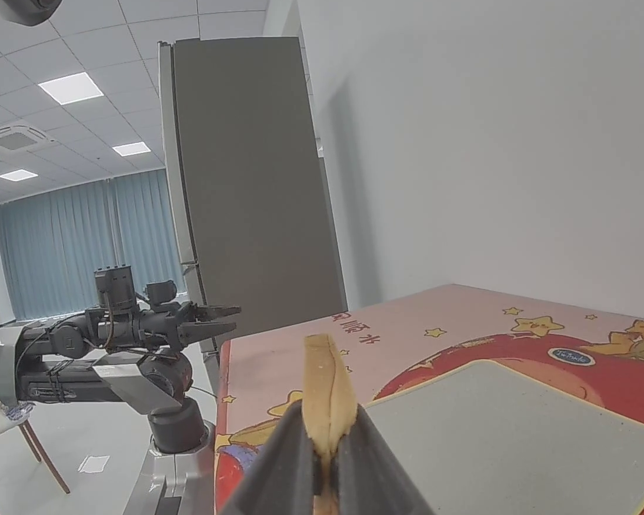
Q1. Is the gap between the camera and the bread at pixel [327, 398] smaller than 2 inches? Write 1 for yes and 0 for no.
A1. 0

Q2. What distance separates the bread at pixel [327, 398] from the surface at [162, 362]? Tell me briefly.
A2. Roughly 16.6 inches in a straight line.

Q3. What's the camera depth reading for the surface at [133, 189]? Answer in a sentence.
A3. The surface at [133, 189] sits about 176.1 inches away.

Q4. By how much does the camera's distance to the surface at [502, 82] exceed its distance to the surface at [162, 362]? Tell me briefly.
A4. Roughly 3.1 inches.

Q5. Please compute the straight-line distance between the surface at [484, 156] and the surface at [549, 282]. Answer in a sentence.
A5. I get 11.6 inches.

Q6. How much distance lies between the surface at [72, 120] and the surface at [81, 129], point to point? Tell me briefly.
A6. Roughly 12.0 inches.

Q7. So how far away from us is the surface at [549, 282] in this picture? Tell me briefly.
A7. Depth: 19.4 inches.

